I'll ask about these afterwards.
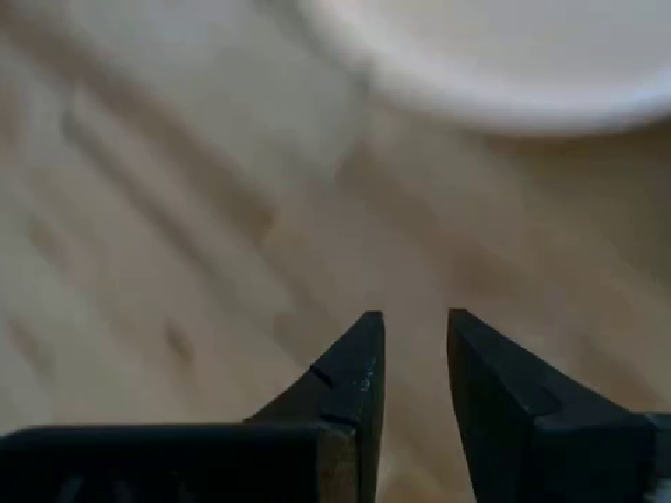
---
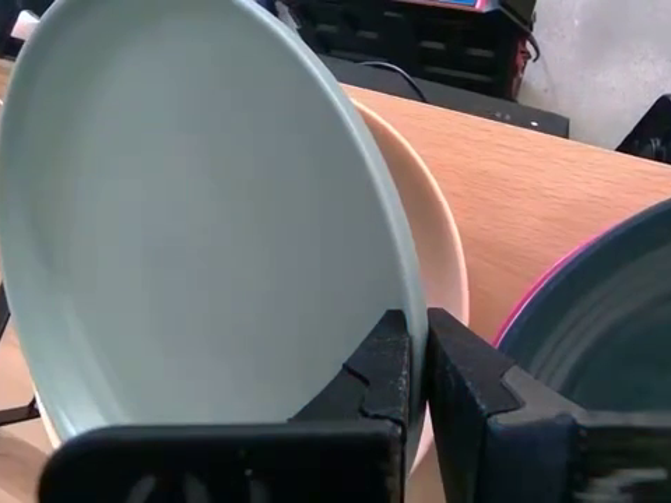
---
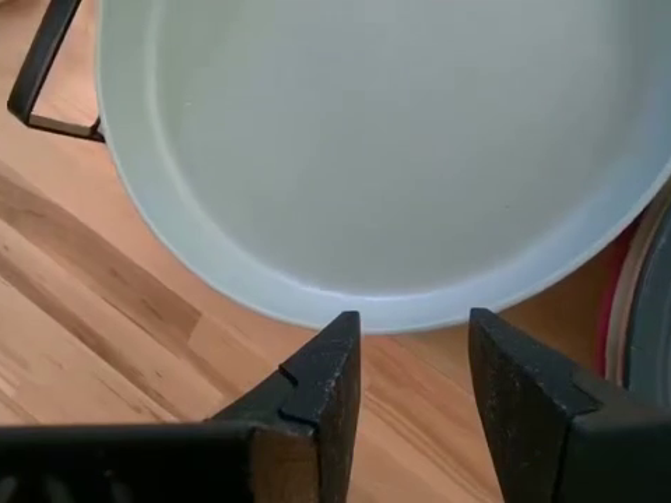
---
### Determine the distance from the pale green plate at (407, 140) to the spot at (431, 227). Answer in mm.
About 30 millimetres

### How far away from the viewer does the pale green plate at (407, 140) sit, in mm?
About 149 millimetres

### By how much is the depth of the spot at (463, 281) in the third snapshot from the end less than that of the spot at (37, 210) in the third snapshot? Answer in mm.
107 millimetres

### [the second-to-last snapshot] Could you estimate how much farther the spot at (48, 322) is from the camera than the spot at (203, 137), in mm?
About 49 millimetres

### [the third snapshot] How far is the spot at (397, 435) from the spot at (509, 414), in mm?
About 267 millimetres

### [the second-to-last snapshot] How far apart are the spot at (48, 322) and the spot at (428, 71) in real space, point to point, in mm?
About 1025 millimetres

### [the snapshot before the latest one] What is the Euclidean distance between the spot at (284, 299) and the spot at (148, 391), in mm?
About 76 millimetres

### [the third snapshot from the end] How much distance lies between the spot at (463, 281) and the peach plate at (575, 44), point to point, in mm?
About 164 millimetres

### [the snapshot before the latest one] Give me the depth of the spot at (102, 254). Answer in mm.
About 177 millimetres

